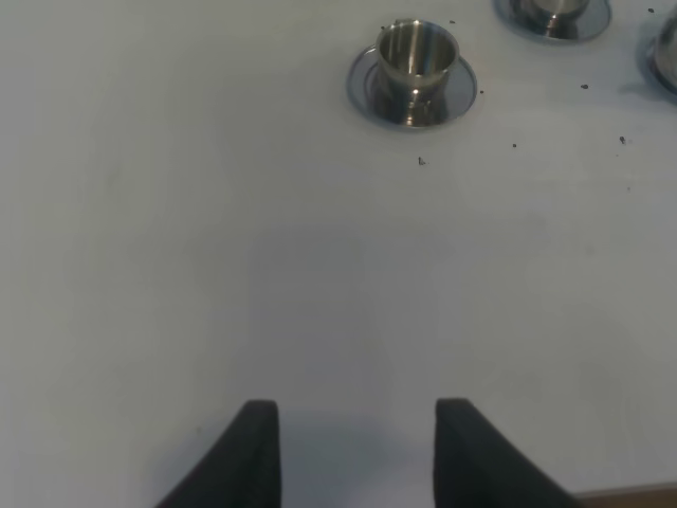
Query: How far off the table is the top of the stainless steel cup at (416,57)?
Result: 0.041 metres
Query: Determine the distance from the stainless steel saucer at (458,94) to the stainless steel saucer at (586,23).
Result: 0.148 metres
